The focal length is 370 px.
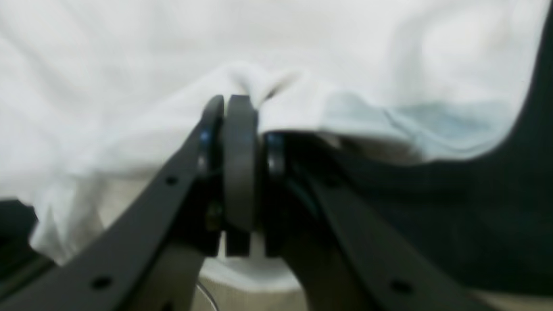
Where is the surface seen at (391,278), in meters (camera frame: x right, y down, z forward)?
(0.019, 0.020, 0.062)

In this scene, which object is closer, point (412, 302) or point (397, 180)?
point (412, 302)

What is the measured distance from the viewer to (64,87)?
0.197 meters

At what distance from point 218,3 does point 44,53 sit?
105 mm

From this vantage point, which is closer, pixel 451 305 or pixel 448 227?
pixel 451 305

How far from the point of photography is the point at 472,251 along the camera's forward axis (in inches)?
6.87

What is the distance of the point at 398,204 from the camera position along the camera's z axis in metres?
0.174

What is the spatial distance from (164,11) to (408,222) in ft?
0.492

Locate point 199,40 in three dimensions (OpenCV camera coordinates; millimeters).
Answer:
(-35, -52, 165)

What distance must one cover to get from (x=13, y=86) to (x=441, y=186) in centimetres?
23.4

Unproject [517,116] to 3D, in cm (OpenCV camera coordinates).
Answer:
(9.5, -1.6, 15.4)

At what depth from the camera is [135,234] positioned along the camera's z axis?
0.223ft

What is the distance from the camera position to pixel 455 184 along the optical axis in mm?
167

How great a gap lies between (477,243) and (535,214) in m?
0.026

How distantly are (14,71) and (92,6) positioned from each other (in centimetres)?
6.8

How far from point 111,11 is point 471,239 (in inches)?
7.93

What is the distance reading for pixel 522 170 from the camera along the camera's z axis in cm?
16.0

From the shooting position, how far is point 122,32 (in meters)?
0.179

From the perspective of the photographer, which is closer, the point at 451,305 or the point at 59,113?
the point at 451,305

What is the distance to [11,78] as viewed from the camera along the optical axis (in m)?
0.203

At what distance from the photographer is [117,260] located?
0.202 feet
